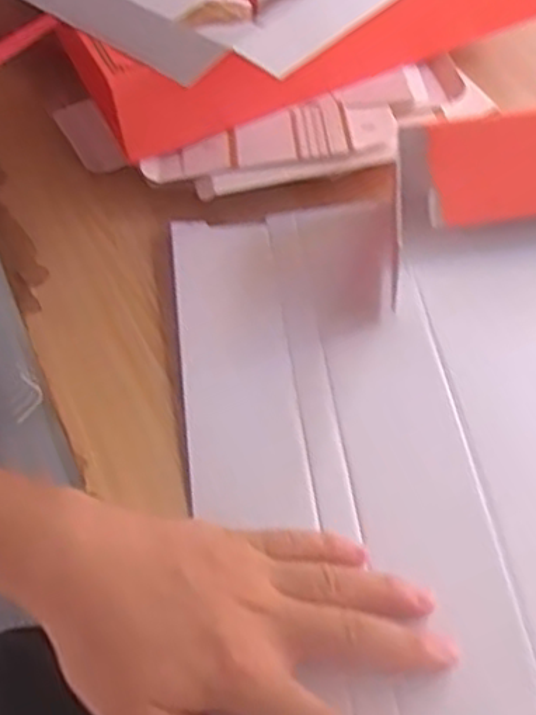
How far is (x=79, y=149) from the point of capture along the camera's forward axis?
607mm

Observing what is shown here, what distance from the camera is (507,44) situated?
633 mm

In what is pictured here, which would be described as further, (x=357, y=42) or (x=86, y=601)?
(x=357, y=42)

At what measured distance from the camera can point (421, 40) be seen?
0.607 m

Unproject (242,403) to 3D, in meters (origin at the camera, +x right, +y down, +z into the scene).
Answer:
(-0.015, 0.025, 0.508)

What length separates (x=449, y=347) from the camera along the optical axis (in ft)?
1.697

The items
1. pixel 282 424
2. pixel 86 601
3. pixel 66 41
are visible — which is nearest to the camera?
pixel 86 601

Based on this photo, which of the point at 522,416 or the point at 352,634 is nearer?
the point at 352,634

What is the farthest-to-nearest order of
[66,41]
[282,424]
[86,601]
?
[66,41] > [282,424] > [86,601]

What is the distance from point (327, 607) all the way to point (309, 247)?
0.228 metres

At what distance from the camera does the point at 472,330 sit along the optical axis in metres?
0.519

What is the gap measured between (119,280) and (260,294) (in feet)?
0.305

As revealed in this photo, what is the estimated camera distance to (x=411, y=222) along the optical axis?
1.782 ft

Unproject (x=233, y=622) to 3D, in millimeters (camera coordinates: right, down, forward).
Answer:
(-16, 113, 397)

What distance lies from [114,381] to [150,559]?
0.438 ft

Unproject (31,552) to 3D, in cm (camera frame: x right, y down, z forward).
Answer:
(-10.6, 8.6, 40.0)

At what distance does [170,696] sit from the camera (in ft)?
1.247

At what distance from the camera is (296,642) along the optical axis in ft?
1.344

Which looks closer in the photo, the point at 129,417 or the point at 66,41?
the point at 129,417

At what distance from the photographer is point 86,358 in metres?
0.517

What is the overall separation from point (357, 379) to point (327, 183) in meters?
0.143

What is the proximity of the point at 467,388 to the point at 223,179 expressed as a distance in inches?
8.00

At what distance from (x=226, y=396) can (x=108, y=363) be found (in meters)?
0.073
